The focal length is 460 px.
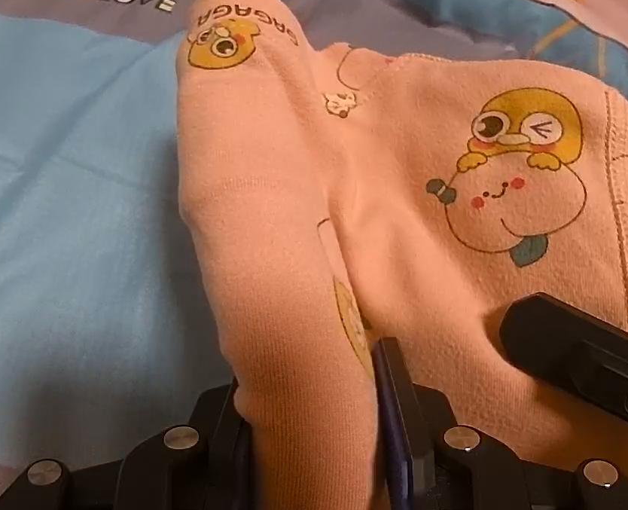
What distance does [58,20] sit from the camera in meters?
0.243

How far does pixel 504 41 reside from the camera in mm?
406

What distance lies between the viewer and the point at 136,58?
230 mm

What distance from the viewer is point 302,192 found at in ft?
0.338

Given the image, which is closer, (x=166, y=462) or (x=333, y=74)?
(x=166, y=462)

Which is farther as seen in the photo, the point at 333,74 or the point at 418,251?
the point at 333,74

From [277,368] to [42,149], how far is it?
0.577ft

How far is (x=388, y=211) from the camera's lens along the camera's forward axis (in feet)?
0.414

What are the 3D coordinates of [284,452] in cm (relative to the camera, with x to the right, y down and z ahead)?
(-0.6, 3.6, 8.0)

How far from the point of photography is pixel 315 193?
0.354 ft

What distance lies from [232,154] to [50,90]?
179mm

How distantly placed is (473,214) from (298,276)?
5.7 centimetres

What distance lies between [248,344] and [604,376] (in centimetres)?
7.5

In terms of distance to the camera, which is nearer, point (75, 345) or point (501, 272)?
point (501, 272)

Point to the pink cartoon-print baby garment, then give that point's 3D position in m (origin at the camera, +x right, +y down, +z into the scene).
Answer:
[466,199], at (0.042, -0.015, 0.123)

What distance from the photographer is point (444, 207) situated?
0.412 feet

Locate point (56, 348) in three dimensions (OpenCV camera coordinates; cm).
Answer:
(-9.5, 3.5, 14.9)

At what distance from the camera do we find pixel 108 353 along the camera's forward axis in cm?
15.6
